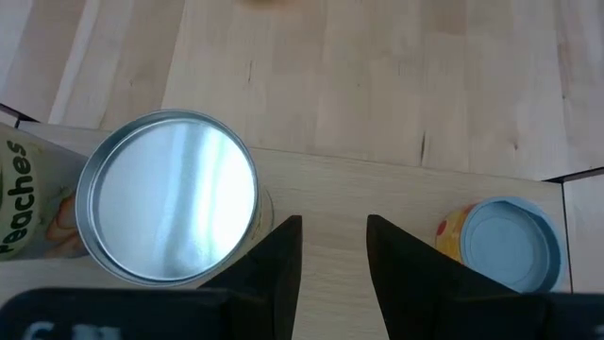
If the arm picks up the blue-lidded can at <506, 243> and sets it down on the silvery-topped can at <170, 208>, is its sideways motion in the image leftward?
Yes
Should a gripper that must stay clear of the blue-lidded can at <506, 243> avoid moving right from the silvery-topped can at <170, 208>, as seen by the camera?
Yes
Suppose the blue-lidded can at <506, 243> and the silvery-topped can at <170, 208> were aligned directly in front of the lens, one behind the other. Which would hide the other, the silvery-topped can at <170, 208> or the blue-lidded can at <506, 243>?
The silvery-topped can
